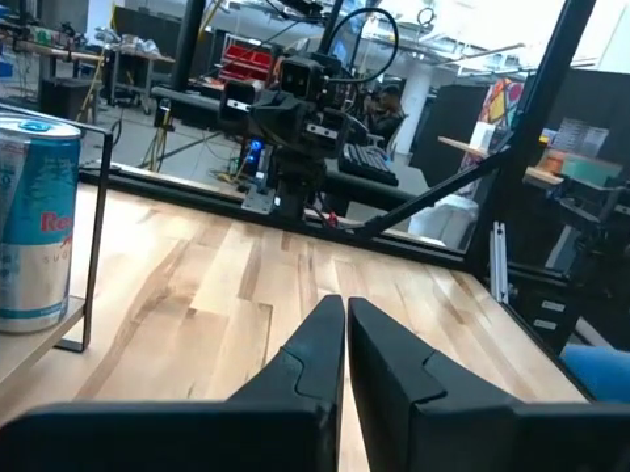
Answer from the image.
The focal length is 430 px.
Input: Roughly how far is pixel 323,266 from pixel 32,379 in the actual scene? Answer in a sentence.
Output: distance from pixel 323,266 to pixel 32,379 is roughly 16 inches
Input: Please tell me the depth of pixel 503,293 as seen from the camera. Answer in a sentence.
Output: The depth of pixel 503,293 is 28 inches.
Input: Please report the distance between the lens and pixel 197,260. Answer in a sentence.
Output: Pixel 197,260 lies at roughly 21 inches from the camera.
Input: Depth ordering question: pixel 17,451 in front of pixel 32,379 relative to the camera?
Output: Yes.
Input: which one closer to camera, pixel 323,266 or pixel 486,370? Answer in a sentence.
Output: Pixel 323,266 and pixel 486,370 differ in depth, and the closer of them is pixel 486,370.
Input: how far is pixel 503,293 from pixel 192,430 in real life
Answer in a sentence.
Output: The 3D distance between pixel 192,430 and pixel 503,293 comes to 30 inches.
